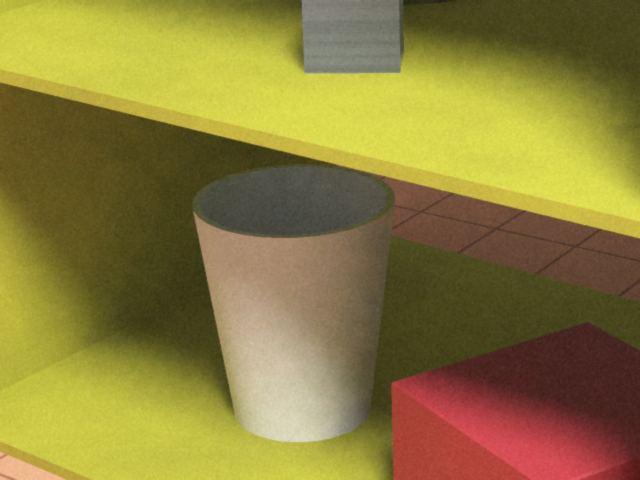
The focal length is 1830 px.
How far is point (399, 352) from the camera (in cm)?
79.3
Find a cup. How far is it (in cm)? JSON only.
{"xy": [297, 293], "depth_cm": 68.8}
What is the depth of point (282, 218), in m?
0.751
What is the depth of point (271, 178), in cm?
74.6
